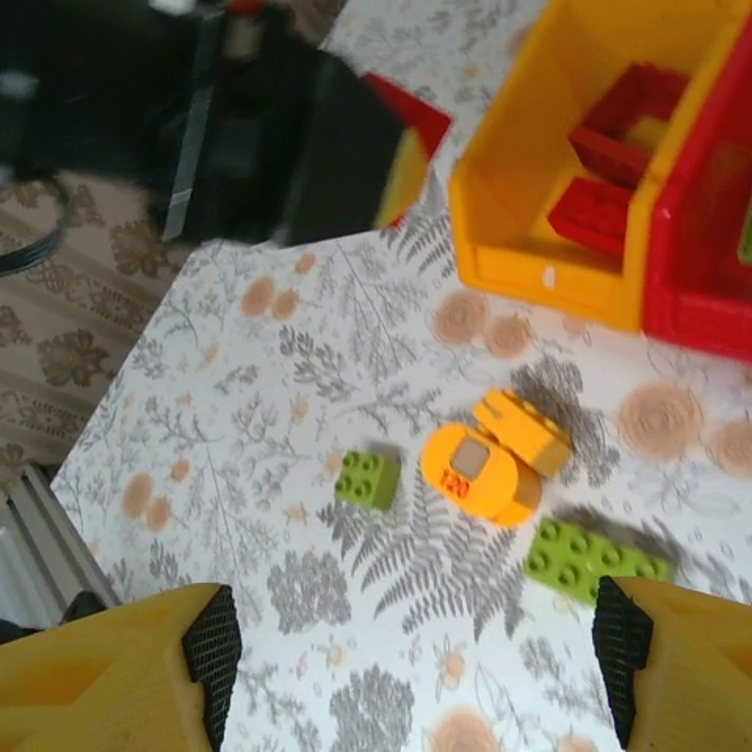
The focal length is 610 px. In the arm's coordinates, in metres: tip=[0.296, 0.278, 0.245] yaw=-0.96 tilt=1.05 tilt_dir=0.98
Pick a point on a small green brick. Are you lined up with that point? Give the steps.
Small green brick: at (368, 477)
Where the gripper would land if lowered straight down: (698, 670)
Error right in the picture ≈ -0.161 m
Error up in the picture ≈ 0.114 m
Picture right, in the arm's axes = (cos(yaw), sin(yaw)) = (cos(-0.96), sin(-0.96)) = (0.574, -0.819)
Picture up, in the arm's axes = (-sin(yaw), cos(yaw)) = (0.819, 0.574)
Move = error right * picture right + error up * picture up = -0.161 * (0.574, -0.819) + 0.114 * (0.819, 0.574) = (0.001, 0.197) m
New position = tip + move = (0.296, 0.278) + (0.001, 0.197) = (0.297, 0.475) m
Length of the move = sqrt(0.001^2 + 0.197^2) = 0.197 m
Lined up (within 0.02 m)? 0.197 >= 0.02, so no
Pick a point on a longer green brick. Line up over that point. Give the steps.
Longer green brick: at (592, 556)
Where the gripper would land if lowered straight down: (698, 670)
Error right in the picture ≈ -0.032 m
Error up in the picture ≈ 0.049 m
Picture right, in the arm's axes = (cos(yaw), sin(yaw)) = (cos(-0.96), sin(-0.96)) = (0.574, -0.819)
Picture up, in the arm's axes = (-sin(yaw), cos(yaw)) = (0.819, 0.574)
Move = error right * picture right + error up * picture up = -0.032 * (0.574, -0.819) + 0.049 * (0.819, 0.574) = (0.022, 0.054) m
New position = tip + move = (0.296, 0.278) + (0.022, 0.054) = (0.318, 0.332) m
Length of the move = sqrt(0.022^2 + 0.054^2) = 0.058 m
Lined up before the move (within 0.02 m)? 0.058 >= 0.02, so no
